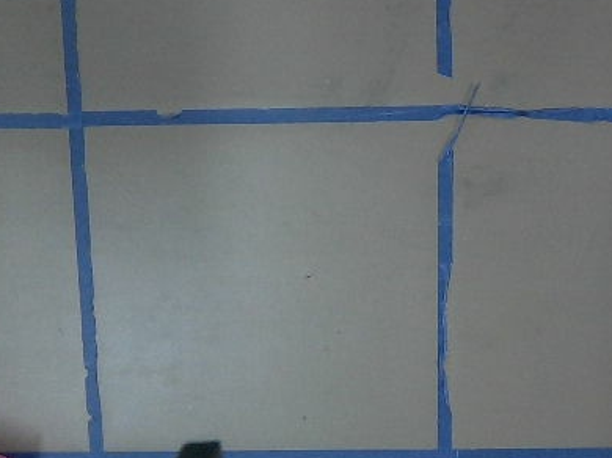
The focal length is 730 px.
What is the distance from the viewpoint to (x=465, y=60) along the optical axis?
45.7 centimetres

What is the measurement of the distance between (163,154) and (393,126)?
153 mm

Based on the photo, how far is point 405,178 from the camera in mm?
476

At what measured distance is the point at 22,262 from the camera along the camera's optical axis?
1.708ft

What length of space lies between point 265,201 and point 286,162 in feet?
0.098

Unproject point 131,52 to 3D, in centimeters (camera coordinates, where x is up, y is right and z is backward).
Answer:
(11.5, -11.3, -48.4)

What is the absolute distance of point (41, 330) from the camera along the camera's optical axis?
0.528 meters

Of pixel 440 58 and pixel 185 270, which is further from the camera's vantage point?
pixel 185 270

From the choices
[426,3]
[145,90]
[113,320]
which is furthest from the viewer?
[113,320]

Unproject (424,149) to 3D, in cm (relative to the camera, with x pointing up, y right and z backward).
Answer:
(5.2, 7.7, -47.1)

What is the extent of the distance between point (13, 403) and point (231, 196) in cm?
21.6

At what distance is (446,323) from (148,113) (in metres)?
0.243

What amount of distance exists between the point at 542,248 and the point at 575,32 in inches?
5.61

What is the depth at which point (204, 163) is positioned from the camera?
0.492m

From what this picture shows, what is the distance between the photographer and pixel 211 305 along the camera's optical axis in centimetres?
50.9

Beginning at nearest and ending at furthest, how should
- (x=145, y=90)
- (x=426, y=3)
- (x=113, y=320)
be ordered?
(x=426, y=3)
(x=145, y=90)
(x=113, y=320)

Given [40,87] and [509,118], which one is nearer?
[509,118]

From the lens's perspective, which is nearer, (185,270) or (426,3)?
(426,3)

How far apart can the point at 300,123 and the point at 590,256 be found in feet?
0.696

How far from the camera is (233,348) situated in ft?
1.684

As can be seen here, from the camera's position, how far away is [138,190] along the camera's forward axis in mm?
501

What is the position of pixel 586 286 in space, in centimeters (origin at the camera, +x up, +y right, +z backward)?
(-3.9, 18.7, -47.4)

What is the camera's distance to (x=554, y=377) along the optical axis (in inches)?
19.23
